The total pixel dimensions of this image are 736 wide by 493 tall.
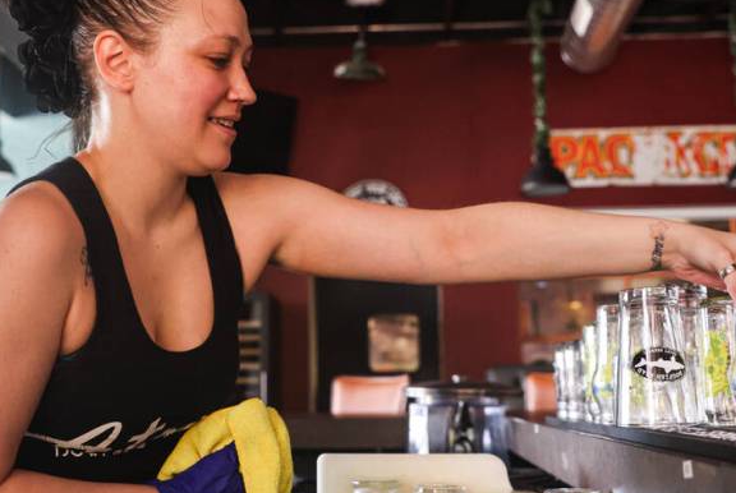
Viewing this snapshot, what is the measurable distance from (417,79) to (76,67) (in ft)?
19.5

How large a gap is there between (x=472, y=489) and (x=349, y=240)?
37 centimetres

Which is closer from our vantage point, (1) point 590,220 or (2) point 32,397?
(2) point 32,397

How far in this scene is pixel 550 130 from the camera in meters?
6.87

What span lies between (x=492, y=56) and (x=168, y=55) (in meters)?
6.15

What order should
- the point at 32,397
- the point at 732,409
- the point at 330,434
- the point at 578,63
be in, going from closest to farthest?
the point at 32,397, the point at 732,409, the point at 330,434, the point at 578,63

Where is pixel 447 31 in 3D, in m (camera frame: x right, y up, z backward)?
(0.58, 1.57, -6.87)

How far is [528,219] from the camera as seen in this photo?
1292 millimetres

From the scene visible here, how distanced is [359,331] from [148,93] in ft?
18.8

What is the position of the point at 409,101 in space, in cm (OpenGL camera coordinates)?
(31, 108, -700)

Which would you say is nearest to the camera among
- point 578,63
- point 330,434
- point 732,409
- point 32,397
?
point 32,397

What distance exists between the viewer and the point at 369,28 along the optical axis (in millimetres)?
6804

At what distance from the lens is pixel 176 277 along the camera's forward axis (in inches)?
45.2

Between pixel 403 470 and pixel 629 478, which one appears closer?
pixel 629 478

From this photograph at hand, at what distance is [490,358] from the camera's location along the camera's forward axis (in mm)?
6612

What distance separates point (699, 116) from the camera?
6.81 metres

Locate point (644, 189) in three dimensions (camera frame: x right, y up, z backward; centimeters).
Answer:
(197, 40, -672)

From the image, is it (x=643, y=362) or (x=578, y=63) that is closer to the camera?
(x=643, y=362)

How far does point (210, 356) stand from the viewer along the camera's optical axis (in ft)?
3.57

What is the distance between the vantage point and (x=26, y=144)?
7.34 m

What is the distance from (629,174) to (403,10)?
6.55 ft

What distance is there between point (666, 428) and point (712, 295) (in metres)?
0.26

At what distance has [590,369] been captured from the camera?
1.46 m
